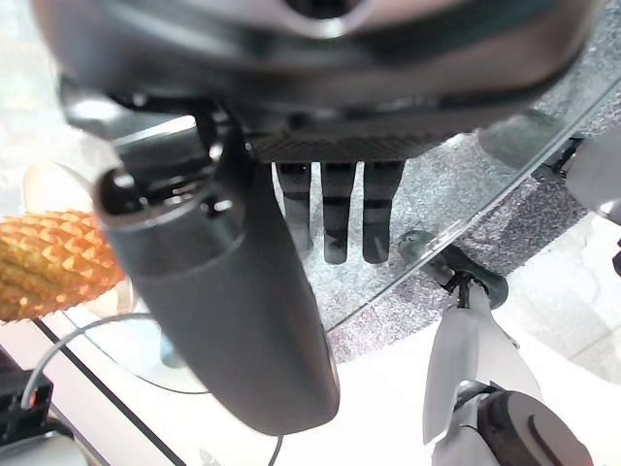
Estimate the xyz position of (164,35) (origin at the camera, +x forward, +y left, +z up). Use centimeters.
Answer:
(4.6, 2.2, 3.2)

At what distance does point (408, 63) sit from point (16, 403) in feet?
0.93

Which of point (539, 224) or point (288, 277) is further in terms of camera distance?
point (539, 224)

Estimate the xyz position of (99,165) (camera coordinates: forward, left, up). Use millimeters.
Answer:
(279, 198, 73)

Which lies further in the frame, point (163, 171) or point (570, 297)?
point (570, 297)

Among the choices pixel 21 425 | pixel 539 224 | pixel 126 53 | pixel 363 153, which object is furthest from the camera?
pixel 539 224

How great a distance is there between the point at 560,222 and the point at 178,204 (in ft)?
2.44

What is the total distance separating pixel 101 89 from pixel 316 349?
79 mm

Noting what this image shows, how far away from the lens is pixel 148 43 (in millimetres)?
46

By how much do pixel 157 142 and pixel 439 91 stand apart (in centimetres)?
5.0

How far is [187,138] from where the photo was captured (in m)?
0.05

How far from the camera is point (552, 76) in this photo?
0.170 ft

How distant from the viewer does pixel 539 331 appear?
0.66 metres

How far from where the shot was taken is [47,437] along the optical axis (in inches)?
7.56

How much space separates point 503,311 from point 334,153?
77.0 cm

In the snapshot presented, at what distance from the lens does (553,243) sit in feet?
1.95

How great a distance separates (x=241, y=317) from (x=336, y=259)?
99 mm

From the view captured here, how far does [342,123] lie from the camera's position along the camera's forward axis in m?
0.06

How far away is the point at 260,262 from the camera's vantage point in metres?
0.06

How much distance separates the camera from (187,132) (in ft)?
0.17

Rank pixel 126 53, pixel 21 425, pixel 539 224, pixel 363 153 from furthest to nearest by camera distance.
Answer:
1. pixel 539 224
2. pixel 21 425
3. pixel 363 153
4. pixel 126 53

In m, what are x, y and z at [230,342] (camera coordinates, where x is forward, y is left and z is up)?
(0.070, 0.019, -0.024)

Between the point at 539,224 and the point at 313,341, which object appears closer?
the point at 313,341
